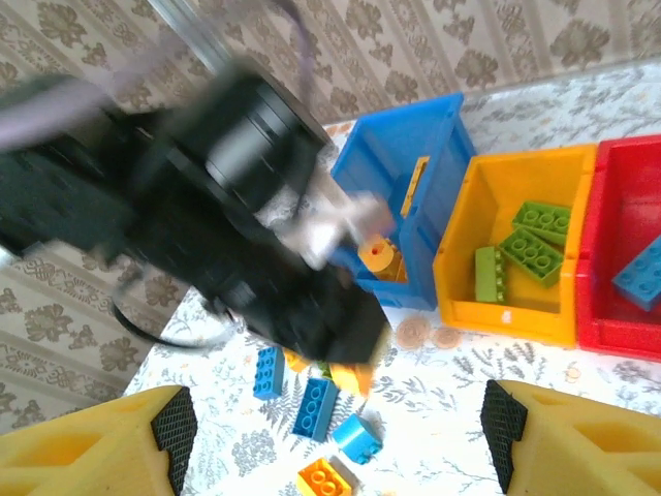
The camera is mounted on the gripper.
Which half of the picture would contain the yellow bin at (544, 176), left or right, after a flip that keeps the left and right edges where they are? right
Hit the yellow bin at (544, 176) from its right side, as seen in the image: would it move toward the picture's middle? yes
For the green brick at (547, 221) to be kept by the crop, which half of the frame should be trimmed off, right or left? left
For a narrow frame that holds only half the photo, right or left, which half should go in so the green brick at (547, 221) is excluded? left
